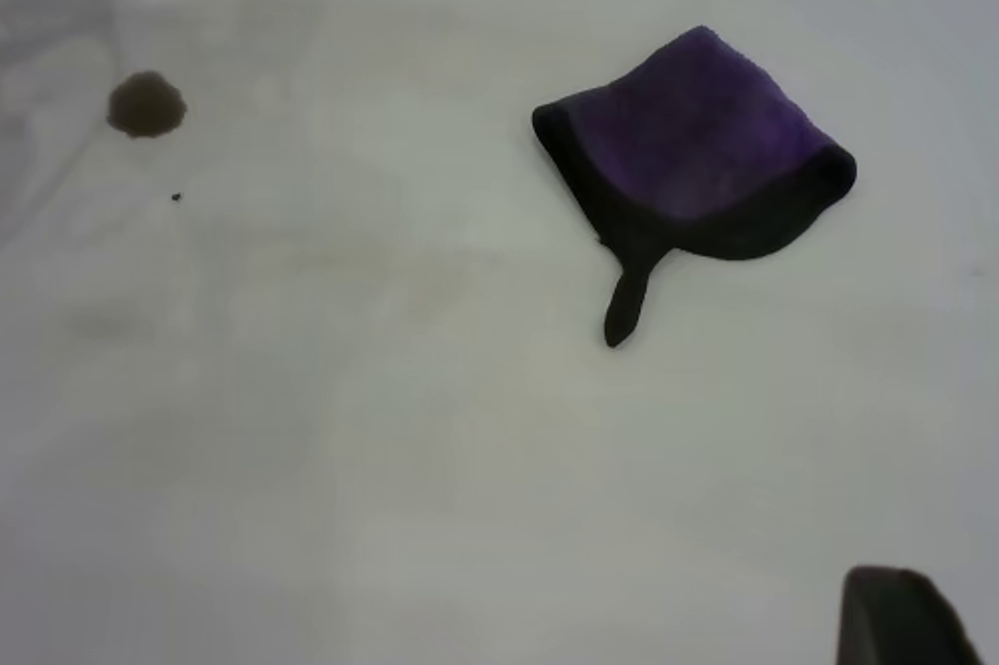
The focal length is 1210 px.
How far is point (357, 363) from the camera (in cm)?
52.6
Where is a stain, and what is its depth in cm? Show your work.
Position in the image: (147, 107)
Opposite edges: (109, 105), (185, 105)
Apparent span = 185 - 109 = 76 px
Real span ≈ 3.6 cm
Distance = focal length * real span / apparent span = 1210 * 3.6 / 76 = 57.3 cm
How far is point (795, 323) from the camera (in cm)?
54.5
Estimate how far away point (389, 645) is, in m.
0.46
